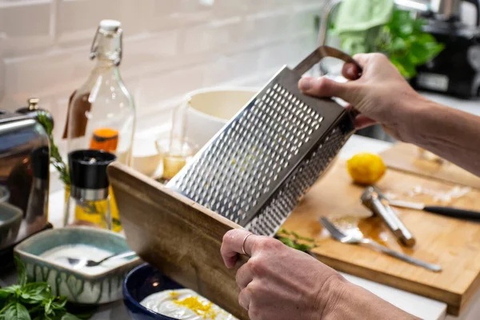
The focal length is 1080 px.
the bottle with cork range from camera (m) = 1.59
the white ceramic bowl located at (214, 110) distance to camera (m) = 1.72
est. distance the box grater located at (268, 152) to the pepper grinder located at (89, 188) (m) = 0.24
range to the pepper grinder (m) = 1.40
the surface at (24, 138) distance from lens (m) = 1.34
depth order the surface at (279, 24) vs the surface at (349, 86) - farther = surface at (279, 24)
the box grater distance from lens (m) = 1.37
